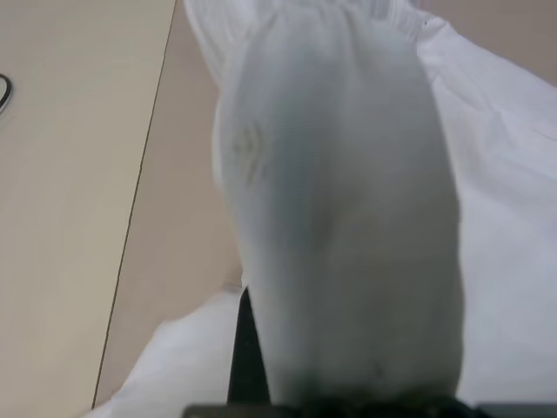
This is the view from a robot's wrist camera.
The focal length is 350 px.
Between the spot at pixel <396, 300> and the spot at pixel <425, 30>, which is further from where the shot was taken?
Answer: The spot at pixel <425, 30>.
Which one is more in the foreground, the spot at pixel <282, 374> or the spot at pixel <138, 365>?
Answer: The spot at pixel <282, 374>.
Give me the depth of the spot at pixel <110, 395>.
Answer: 21.5 centimetres.
Looking at this photo, is the spot at pixel <14, 231> farther from the camera than the spot at pixel <140, 380>? Answer yes or no.
Answer: Yes.
